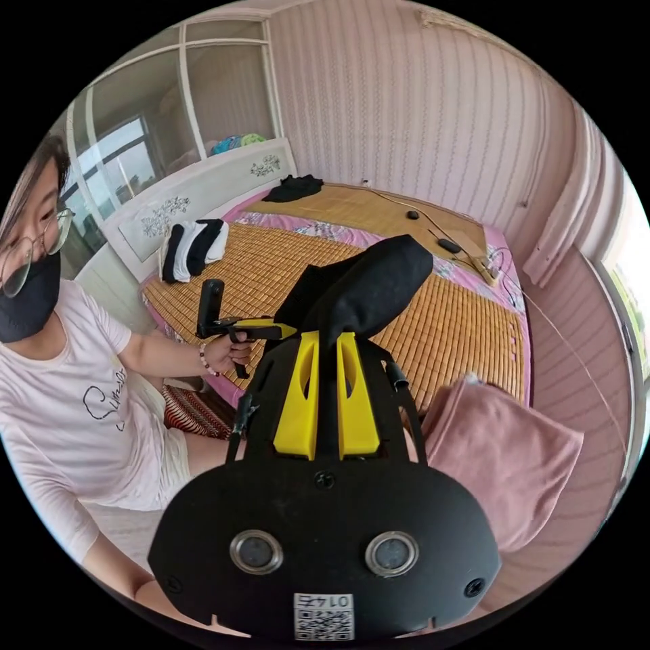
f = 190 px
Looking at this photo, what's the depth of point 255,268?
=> around 924 millimeters
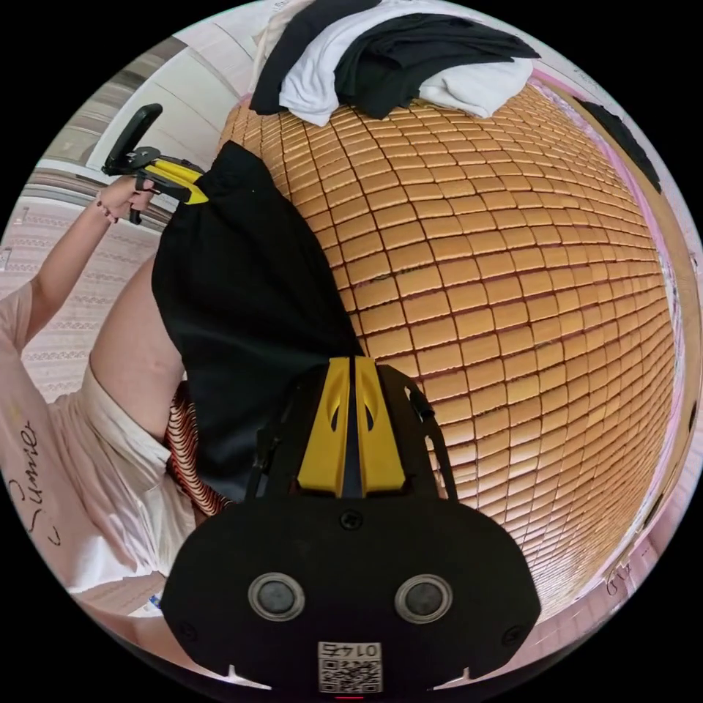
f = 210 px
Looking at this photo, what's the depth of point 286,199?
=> around 181 millimeters
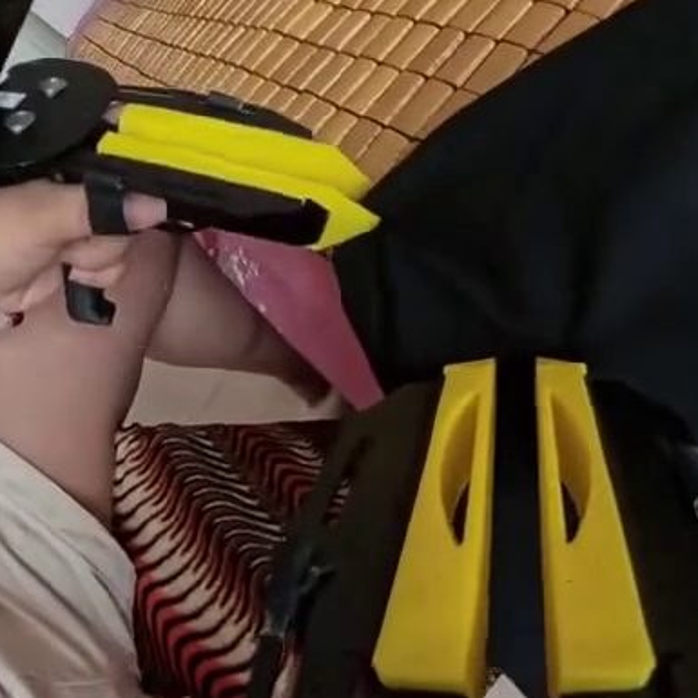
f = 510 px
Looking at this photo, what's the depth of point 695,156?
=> around 146 millimeters
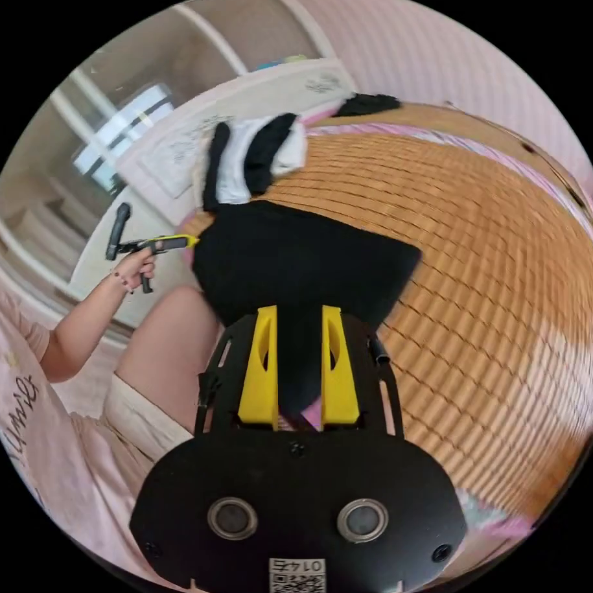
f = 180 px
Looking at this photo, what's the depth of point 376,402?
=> around 59 millimeters
